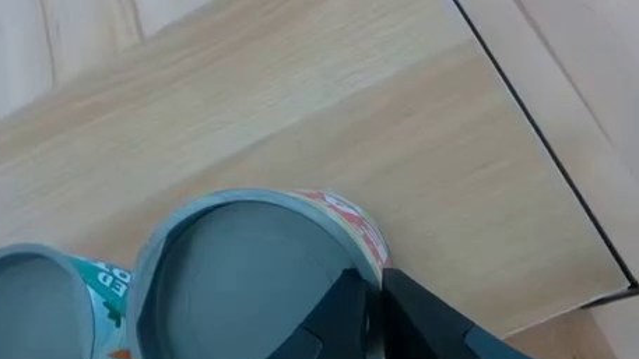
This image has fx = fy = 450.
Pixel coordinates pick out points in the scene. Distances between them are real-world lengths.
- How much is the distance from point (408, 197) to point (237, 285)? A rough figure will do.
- Just about 86 millimeters.
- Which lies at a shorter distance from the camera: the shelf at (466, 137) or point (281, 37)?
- The shelf at (466, 137) is closer.
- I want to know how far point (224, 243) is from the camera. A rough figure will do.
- That's 118 millimeters.
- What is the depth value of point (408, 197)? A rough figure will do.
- 178 millimeters, roughly.
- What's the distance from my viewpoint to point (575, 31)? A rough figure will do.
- I'd say 222 millimeters.
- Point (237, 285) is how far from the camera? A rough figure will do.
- About 116 millimeters.
